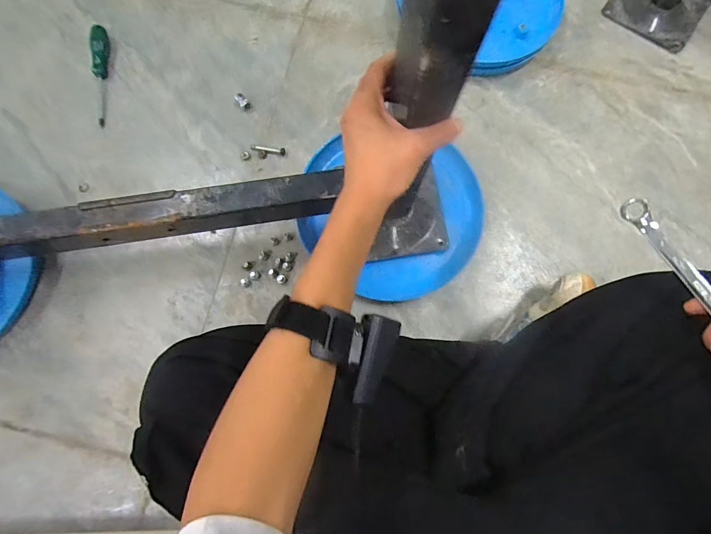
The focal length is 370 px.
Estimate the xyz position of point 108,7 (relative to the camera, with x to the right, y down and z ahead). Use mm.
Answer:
(-482, -508, 714)

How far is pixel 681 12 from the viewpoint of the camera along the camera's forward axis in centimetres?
67.1

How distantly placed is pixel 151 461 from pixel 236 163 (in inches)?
18.69

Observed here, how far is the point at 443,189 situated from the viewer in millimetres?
592

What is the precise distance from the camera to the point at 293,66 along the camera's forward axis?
67.6cm

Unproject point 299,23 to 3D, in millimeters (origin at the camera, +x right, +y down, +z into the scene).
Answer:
(-106, -463, 692)

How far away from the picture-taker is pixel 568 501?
0.35 metres

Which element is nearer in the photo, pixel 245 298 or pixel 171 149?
pixel 245 298

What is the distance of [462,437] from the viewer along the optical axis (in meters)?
0.40

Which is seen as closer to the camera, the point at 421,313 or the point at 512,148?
the point at 421,313

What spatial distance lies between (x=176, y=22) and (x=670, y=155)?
3.059 feet

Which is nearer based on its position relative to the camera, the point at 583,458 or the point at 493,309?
the point at 583,458

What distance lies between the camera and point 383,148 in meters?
0.28

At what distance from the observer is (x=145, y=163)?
62.7 centimetres

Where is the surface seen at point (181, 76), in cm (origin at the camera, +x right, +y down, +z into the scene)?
(-32.1, -35.1, 67.3)

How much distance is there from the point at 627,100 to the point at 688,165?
0.503 feet

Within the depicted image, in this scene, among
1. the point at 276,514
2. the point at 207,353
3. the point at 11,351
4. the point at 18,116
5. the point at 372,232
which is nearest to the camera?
the point at 276,514

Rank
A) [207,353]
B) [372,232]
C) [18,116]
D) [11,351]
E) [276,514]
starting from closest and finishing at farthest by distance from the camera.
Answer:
[276,514] → [372,232] → [207,353] → [11,351] → [18,116]

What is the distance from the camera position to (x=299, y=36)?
0.69m

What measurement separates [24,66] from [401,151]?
2.633 feet

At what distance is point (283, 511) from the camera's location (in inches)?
8.53

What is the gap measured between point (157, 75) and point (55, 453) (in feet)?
2.10

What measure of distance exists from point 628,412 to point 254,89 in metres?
0.71
